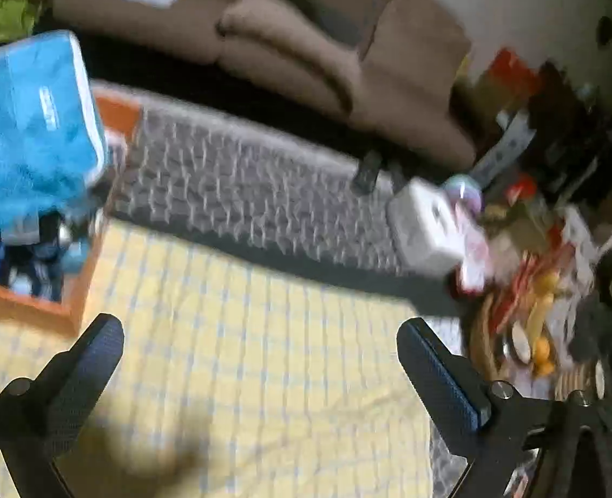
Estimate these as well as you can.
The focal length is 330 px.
the depth at the yellow cloth seen at (241,348) in cm? No need to be exact. Reply in plain English.
The yellow cloth seen at (241,348) sits 38 cm from the camera.
I need to know: is the box seen at (51,314) nearer the camera than the grey patterned rug seen at (258,196) is? (yes/no)
yes
Tell me the distance between the camera and the point at (452,130). Give it in cm. No need to be exact. Reply in plain English.
The camera is separated from the point at (452,130) by 143 cm.
Quick one: depth of the point at (276,1) in cm? No need to be exact. Reply in plain English.
The point at (276,1) is at a depth of 94 cm.
The point at (218,452) vs the point at (209,200), which is nearer the lens? Reply in plain English.
Weighing the point at (218,452) against the point at (209,200) for camera distance, the nearer is the point at (218,452).
For this image, is the point at (132,451) less than 10 cm away from the camera? (yes/no)
no
